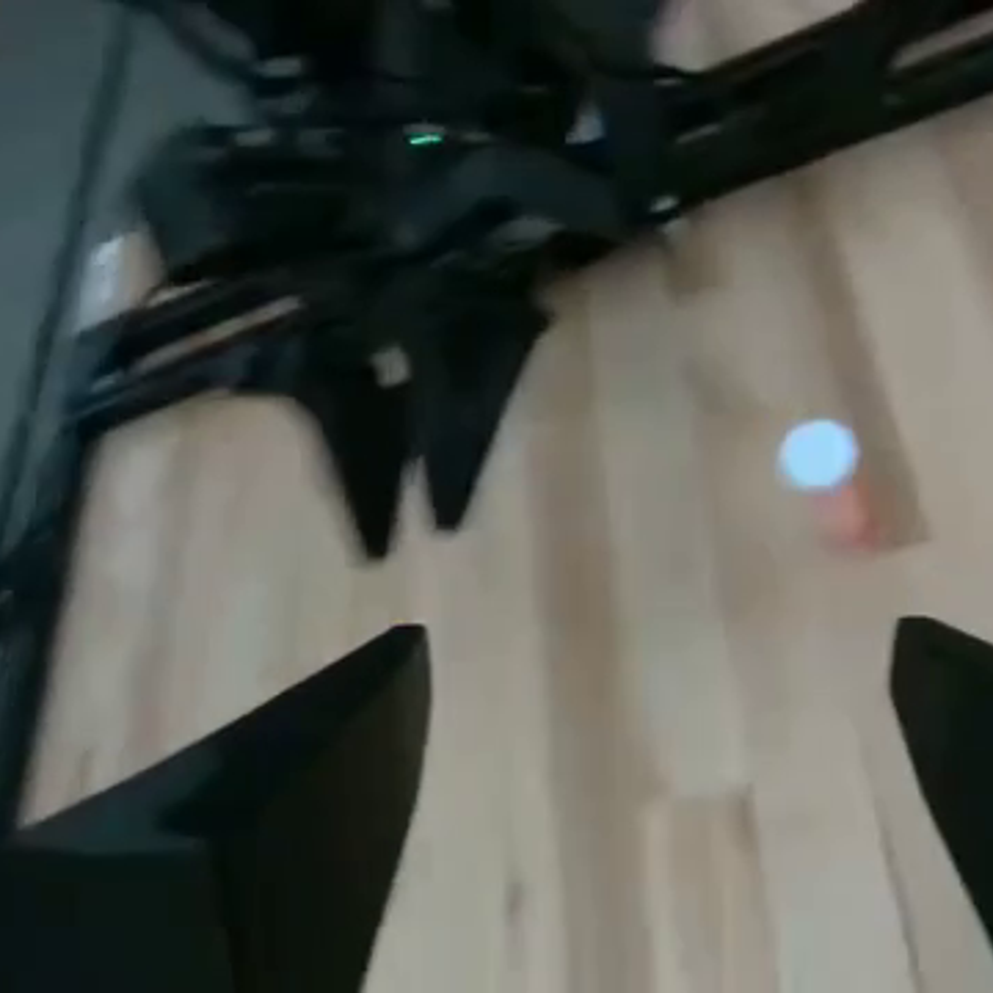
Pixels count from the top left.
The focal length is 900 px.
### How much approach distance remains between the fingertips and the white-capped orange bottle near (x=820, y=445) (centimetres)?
21.1 centimeters.

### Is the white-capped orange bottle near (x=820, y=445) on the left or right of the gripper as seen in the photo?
Right.

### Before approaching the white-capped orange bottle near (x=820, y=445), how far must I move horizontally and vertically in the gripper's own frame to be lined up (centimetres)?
Right: 7.7 centimeters; down: 3.3 centimeters.

